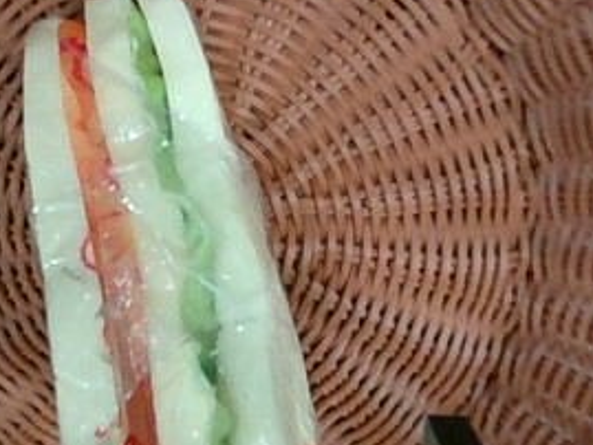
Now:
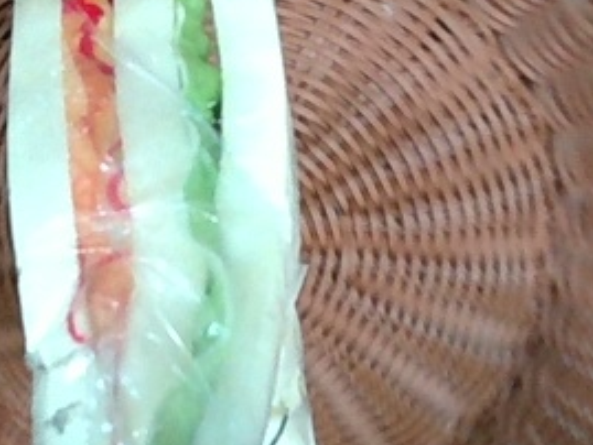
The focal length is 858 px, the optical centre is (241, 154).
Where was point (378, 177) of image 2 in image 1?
[341, 155]
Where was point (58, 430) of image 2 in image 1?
moved
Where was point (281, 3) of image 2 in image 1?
out of view
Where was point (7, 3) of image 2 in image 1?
out of view
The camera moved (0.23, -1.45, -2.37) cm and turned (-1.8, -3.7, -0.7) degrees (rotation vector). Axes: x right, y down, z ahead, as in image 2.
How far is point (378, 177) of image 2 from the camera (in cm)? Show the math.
Match in image 1: (341, 155)
Lens distortion: small
Without the rotation = (341, 155) rotated by (1.8, 3.7, 0.7) degrees = (398, 129)
Disparity in y = 129 - 177 = -48 px
Pixels from centre = 129 - 154 = -25 px
Depth = (focal length * move down - pixels from centre * move ahead) / disparity = (858 * (-1.45) - (-25) * (-2.37)) / (-48) = (-1244.1 - 59.25) / (-48) = -1303.35 / (-48) = 27.2 cm
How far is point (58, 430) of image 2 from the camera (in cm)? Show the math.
Match in image 1: it moved, so can't triangulate
Estimated depth: about 11.6 cm
